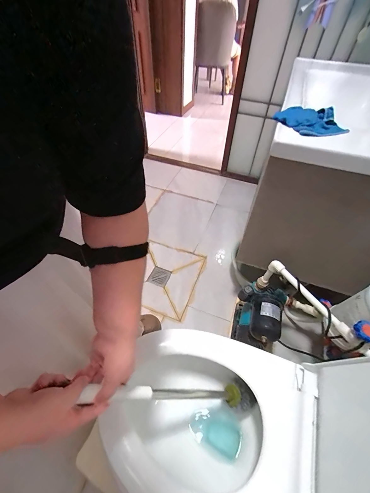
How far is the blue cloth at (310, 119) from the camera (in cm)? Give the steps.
Edges: (272, 117), (349, 131)
Physical span ≈ 19.9 cm
Span in pixels = √((349 - 272)² + (131 - 117)²) = 78 px
Focal length ≈ 220 px
Depth = focal length · physical span / span in pixels = 220 · 19.9 / 78 = 56.1 cm
